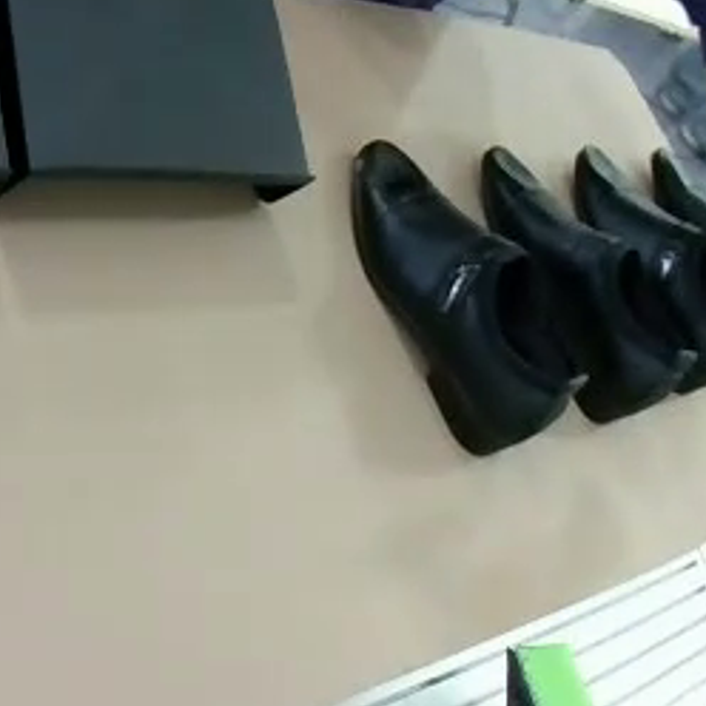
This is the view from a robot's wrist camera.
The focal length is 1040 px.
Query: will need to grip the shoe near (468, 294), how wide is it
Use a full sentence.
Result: The shoe near (468, 294) is roughly 11 cm across.
